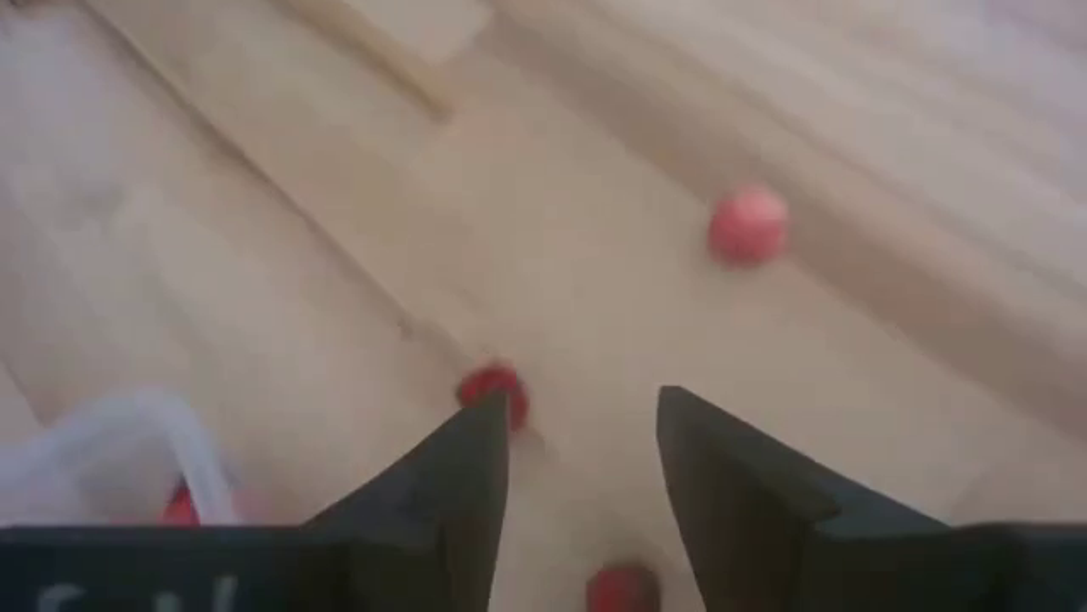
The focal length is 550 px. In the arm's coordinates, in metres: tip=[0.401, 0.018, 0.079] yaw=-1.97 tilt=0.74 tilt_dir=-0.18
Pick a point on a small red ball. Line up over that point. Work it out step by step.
Small red ball: pixel (749, 226)
Spot straight below the gripper: (619, 450)
Error right in the picture ≈ 0.052 m
Error up in the picture ≈ 0.075 m
Picture right, in the arm's axes = (cos(yaw), sin(yaw)) = (cos(-1.97), sin(-1.97)) = (-0.389, -0.921)
Picture up, in the arm's axes = (-sin(yaw), cos(yaw)) = (0.921, -0.389)
Move = error right * picture right + error up * picture up = 0.052 * (-0.389, -0.921) + 0.075 * (0.921, -0.389) = (0.049, -0.077) m
Target = tip + move = (0.401, 0.018) + (0.049, -0.077) = (0.450, -0.059) m
Distance to move = sqrt(0.049^2 + (-0.077)^2) = 0.091 m
Lined up already (within 0.02 m)? 0.091 >= 0.02, so no
